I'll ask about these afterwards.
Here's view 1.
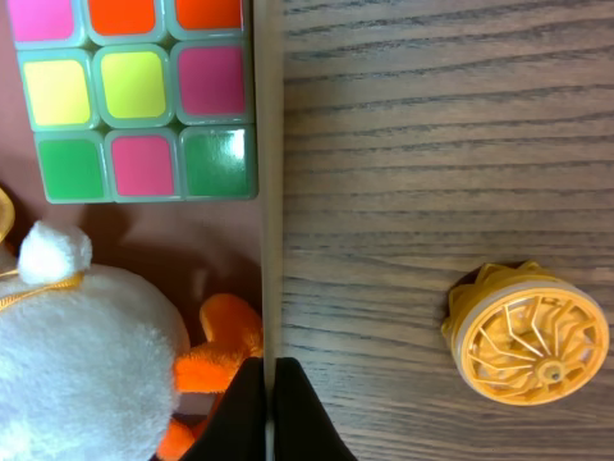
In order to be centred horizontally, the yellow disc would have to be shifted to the left.
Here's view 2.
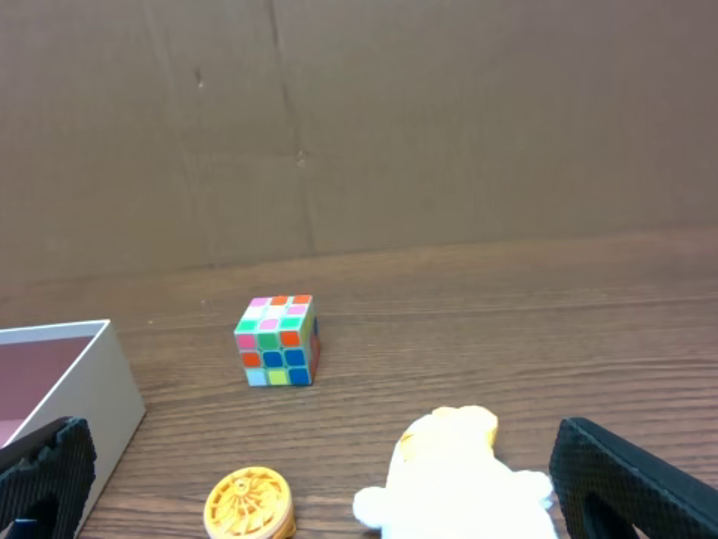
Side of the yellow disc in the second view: left.
